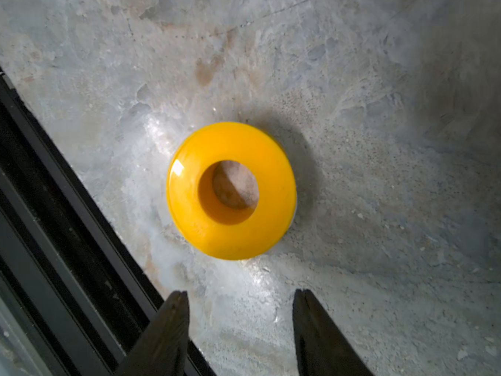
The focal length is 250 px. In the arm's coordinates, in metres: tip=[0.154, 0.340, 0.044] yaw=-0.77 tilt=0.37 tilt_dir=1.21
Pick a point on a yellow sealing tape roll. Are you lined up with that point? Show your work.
Yellow sealing tape roll: pixel (232, 234)
Spot straight below the gripper: (247, 253)
Offset right in the picture ≈ -0.005 m
Offset up in the picture ≈ 0.018 m
Picture right, in the arm's axes = (cos(yaw), sin(yaw)) = (cos(-0.77), sin(-0.77)) = (0.718, -0.696)
Picture up, in the arm's axes = (-sin(yaw), cos(yaw)) = (0.696, 0.718)
Move = offset right × picture right + offset up × picture up = -0.005 × (0.718, -0.696) + 0.018 × (0.696, 0.718) = (0.009, 0.016) m
Goal = tip + move = (0.154, 0.340) + (0.009, 0.016) = (0.163, 0.356) m
Length of the move = √(0.009² + 0.016²) = 0.018 m
Lined up (within 0.02 m)? 0.018 < 0.02, so yes
